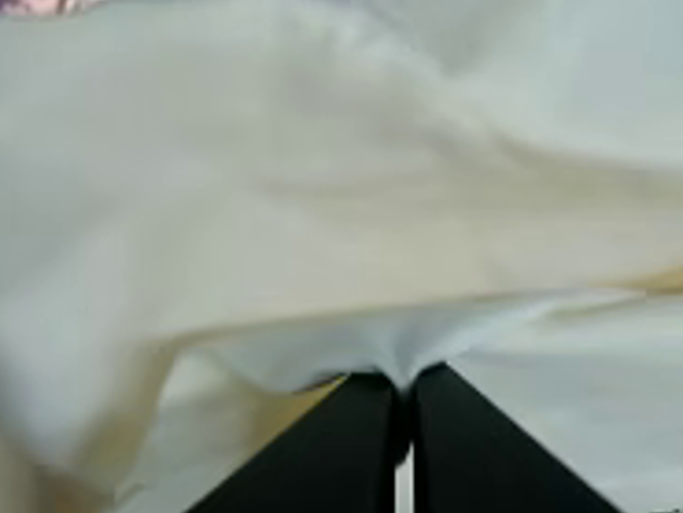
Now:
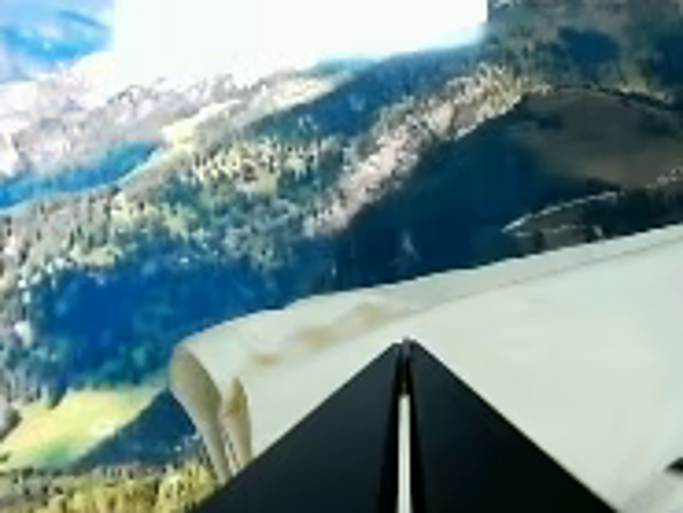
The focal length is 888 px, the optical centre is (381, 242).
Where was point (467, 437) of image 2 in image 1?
on the gripper
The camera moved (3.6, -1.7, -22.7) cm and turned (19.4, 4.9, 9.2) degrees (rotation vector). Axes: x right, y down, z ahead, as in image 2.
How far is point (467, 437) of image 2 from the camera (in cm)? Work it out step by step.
Match in image 1: it moves with the camera, so can't triangulate
Depth by eye ≈ 12.8 cm
